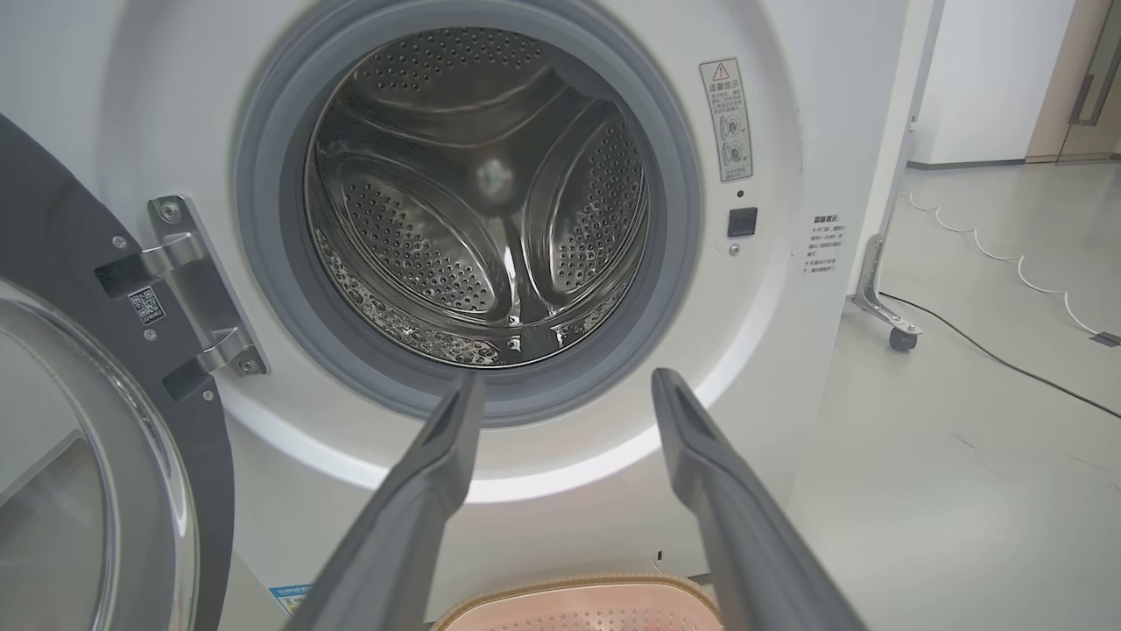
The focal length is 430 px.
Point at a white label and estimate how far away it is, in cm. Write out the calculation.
Position in the image: (718, 71)
Edges: (718, 60), (740, 178)
Apparent size = sqrt((740 - 718)^2 + (178 - 60)^2) = 120 px
Real size: about 7.9 cm
Distance from the camera = focal length * real size / apparent size = 430 * 7.9 / 120 = 28.3 cm
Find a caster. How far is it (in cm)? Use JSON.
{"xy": [900, 340], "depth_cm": 96.4}
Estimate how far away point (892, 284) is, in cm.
125.3
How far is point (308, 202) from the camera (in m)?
0.33
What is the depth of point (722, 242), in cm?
33.4
